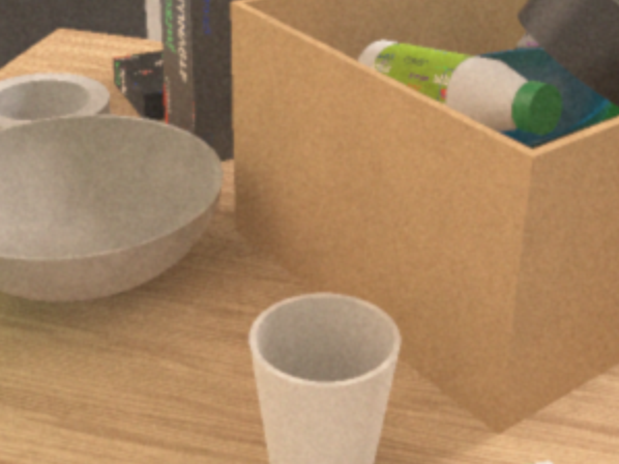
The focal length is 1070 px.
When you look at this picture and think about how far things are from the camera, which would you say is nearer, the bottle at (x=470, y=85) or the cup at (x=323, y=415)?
The cup.

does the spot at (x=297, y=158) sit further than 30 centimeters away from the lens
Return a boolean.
True

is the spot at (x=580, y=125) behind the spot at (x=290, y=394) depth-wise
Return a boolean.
True

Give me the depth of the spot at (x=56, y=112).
88 centimeters.

